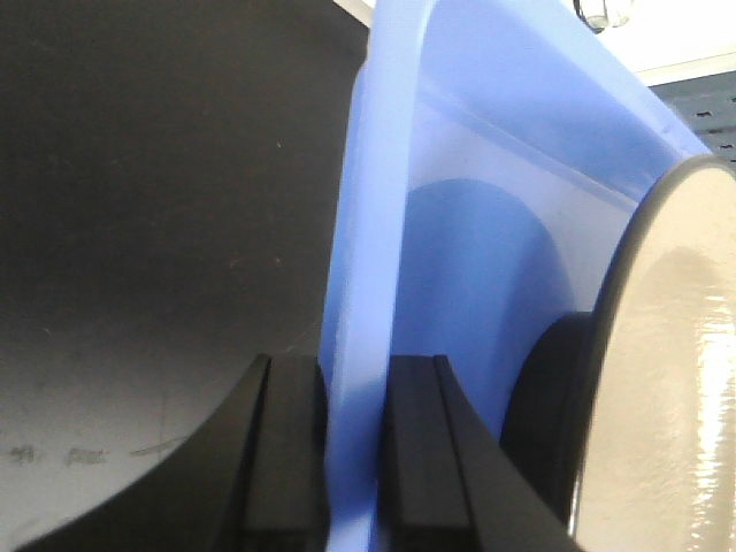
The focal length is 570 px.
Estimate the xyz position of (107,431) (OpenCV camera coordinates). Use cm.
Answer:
(-15.8, 11.6, 36.5)

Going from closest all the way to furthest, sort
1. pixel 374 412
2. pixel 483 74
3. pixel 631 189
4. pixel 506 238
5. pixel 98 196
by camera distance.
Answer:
1. pixel 374 412
2. pixel 483 74
3. pixel 506 238
4. pixel 631 189
5. pixel 98 196

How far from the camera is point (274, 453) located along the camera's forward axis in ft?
0.258

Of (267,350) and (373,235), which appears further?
(267,350)

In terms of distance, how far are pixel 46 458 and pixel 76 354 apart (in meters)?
0.062

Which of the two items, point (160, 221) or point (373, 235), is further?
point (160, 221)

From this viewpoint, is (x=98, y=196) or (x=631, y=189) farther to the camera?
(x=98, y=196)

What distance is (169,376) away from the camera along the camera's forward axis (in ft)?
1.296

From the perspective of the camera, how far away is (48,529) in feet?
0.998

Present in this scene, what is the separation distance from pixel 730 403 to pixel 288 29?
41.3 cm

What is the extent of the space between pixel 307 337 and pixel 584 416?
0.378 metres

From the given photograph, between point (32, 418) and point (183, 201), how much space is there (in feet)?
0.538

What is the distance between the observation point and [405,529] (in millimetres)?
64

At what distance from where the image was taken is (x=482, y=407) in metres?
0.167

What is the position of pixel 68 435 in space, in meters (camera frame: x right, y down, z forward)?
(-0.175, 0.113, 0.349)

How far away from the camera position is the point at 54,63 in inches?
13.69

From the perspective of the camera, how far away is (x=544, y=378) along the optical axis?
0.171m

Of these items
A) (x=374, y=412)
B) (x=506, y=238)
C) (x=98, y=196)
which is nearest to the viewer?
(x=374, y=412)

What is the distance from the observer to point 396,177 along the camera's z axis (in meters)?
0.106

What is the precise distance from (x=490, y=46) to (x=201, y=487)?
0.388ft

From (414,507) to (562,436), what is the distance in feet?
0.206

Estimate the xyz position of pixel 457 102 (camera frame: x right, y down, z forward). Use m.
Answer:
(0.029, -0.042, 0.161)

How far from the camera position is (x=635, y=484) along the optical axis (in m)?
0.179
